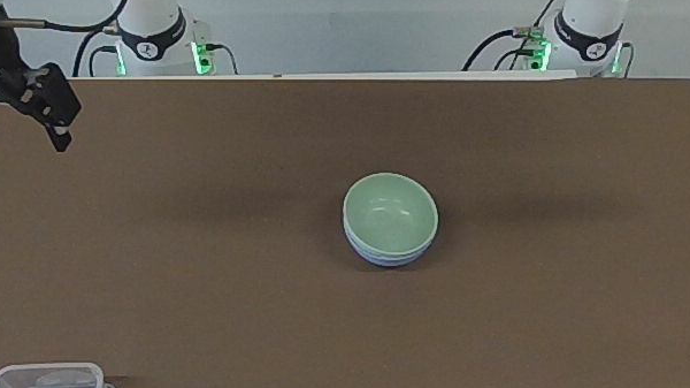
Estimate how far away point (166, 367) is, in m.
0.93
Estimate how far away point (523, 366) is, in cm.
94.1
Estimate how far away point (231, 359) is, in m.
0.94
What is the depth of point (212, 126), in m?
1.18
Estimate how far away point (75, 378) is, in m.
0.91
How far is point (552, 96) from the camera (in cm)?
123.7
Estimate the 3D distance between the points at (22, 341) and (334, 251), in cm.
43.8
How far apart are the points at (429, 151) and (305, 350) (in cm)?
39.8
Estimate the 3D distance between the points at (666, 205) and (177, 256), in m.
0.75
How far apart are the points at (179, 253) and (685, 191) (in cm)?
78.7
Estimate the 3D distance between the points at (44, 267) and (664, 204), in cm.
93.4
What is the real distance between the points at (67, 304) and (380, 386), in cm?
44.9
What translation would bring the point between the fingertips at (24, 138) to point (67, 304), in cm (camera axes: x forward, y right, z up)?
23.3, -5.6, -20.5
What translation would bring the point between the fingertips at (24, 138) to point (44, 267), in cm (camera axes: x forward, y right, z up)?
26.7, -10.4, -15.6
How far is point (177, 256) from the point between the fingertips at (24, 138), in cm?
32.8
